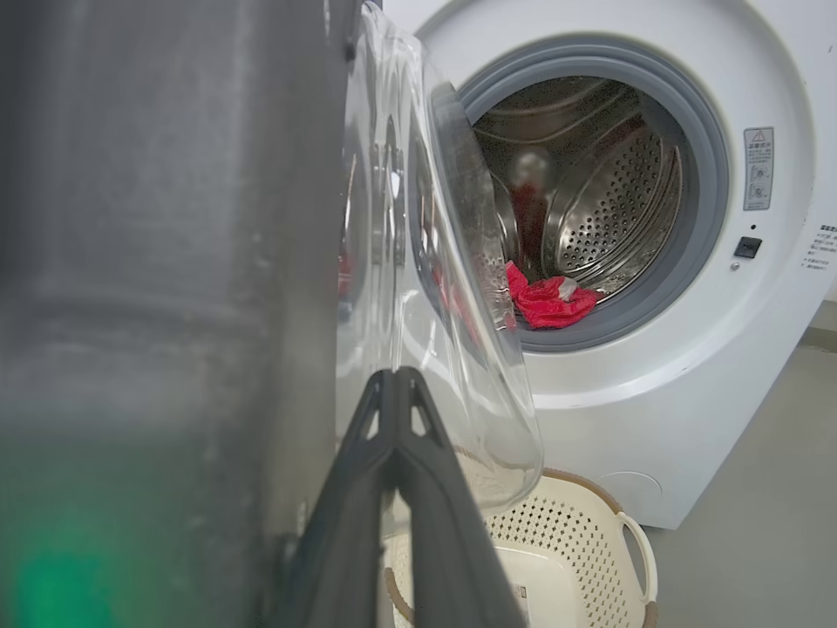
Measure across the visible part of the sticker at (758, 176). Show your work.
Actual span ≈ 8.0 cm
Edges: (758, 209), (759, 127)
Span in the image = √((759 - 758)² + (209 - 127)²) = 82 px
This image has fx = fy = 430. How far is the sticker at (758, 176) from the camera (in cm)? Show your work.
Depth = focal length × actual span / span in the image = 430 × 8.0 / 82 = 42.0 cm
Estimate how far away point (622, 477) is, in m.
0.582
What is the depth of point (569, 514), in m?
0.563
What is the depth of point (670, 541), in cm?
61.9
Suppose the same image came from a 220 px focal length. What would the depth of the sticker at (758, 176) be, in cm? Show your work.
Depth = focal length × actual span / span in the image = 220 × 8.0 / 82 = 21.5 cm
